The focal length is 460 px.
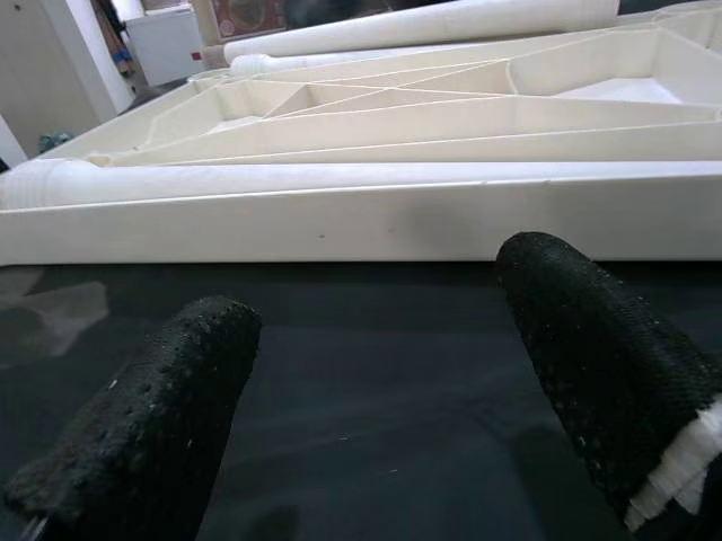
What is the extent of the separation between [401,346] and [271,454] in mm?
56

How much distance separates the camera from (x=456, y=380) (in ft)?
0.482

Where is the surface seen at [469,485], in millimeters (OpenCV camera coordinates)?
(25, 55, 117)

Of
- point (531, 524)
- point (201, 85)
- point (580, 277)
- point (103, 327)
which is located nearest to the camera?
point (580, 277)

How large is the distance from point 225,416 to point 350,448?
0.192 ft

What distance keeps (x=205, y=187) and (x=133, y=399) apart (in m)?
0.182

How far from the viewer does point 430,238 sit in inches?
7.54

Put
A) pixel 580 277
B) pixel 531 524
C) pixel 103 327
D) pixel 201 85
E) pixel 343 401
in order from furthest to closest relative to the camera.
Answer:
pixel 201 85
pixel 103 327
pixel 343 401
pixel 531 524
pixel 580 277

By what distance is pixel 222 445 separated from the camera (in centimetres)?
8.1

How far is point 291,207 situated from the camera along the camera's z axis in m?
0.204

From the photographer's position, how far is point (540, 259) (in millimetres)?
85

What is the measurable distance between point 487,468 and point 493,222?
0.095m

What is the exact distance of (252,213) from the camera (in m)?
0.210

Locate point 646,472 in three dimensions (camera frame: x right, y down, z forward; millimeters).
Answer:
(36, 27, 61)

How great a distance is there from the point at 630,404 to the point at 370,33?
1.629ft

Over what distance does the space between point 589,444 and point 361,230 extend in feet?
0.457

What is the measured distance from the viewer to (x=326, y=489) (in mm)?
121

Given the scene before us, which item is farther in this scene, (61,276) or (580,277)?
(61,276)

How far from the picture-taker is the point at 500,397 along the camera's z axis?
13.9 centimetres

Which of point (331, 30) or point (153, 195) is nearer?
point (153, 195)

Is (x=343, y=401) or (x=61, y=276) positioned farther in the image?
(x=61, y=276)

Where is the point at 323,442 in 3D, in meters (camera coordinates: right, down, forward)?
(-0.014, 0.050, 0.134)

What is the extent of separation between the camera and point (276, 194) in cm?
20.4
